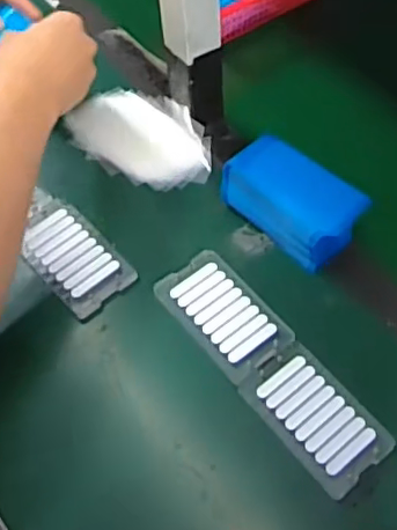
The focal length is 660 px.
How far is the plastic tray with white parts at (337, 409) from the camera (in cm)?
54.8
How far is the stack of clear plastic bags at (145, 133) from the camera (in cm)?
70.6
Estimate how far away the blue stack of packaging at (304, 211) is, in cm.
63.5
